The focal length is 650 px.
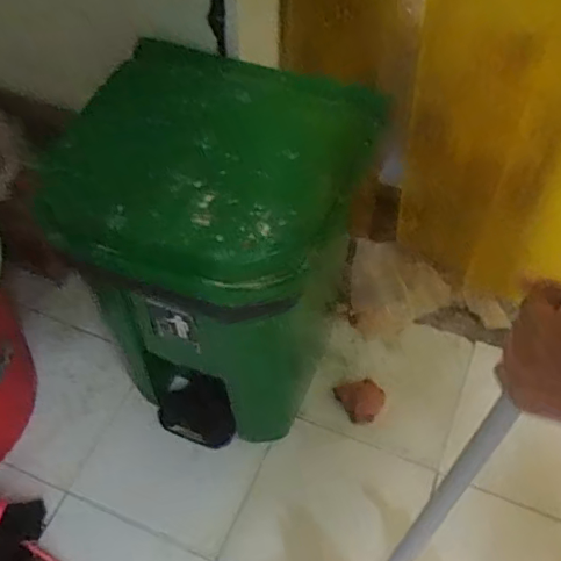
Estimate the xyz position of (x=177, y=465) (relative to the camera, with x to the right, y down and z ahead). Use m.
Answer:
(-0.195, 0.348, 1.226)

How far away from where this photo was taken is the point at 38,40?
1.231 meters

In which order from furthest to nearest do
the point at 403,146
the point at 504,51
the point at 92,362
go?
the point at 92,362, the point at 403,146, the point at 504,51

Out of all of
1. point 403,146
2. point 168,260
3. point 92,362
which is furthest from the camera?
point 92,362

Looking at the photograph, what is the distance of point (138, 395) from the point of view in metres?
1.296

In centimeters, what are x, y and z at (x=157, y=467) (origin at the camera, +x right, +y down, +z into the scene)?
(-23.1, 35.1, 122.3)

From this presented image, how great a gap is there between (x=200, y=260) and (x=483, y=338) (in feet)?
2.589

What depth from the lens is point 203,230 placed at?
2.495ft

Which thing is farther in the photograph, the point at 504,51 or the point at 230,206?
the point at 504,51

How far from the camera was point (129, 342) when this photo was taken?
50.14 inches

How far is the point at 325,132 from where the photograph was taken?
0.860 meters

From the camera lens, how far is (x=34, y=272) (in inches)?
59.08

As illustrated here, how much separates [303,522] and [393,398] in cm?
29.4

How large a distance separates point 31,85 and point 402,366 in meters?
0.976

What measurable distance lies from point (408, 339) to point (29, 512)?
78.8cm

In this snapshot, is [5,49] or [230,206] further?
[5,49]

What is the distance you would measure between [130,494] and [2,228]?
0.615 meters

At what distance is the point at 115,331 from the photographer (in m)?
1.273

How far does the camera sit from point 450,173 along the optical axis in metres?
1.170

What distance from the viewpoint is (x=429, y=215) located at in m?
1.240

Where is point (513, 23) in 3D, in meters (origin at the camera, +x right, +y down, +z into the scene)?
(0.353, -0.388, 0.990)

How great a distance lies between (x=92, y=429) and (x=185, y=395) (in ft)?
0.616
